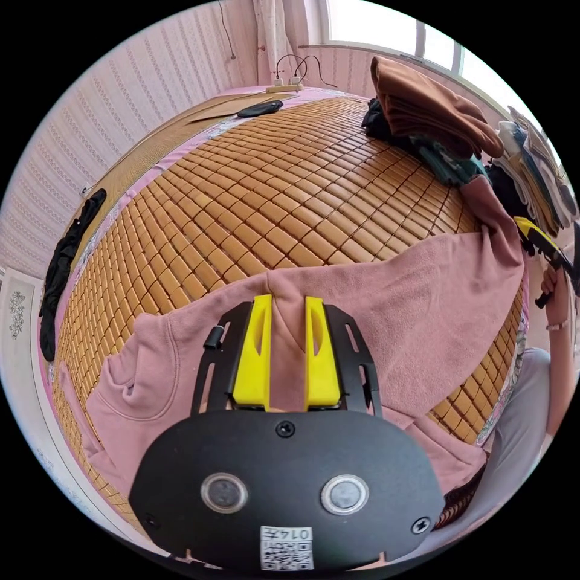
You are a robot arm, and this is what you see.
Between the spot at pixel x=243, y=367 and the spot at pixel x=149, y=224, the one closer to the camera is the spot at pixel x=243, y=367.
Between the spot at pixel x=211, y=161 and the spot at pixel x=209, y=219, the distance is 19.3 cm.
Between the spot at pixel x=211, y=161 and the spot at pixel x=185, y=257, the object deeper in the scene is the spot at pixel x=211, y=161.
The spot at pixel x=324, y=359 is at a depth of 7.8 cm.
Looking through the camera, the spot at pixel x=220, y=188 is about 24.7 cm away.
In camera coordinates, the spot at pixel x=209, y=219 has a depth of 23.0 cm.
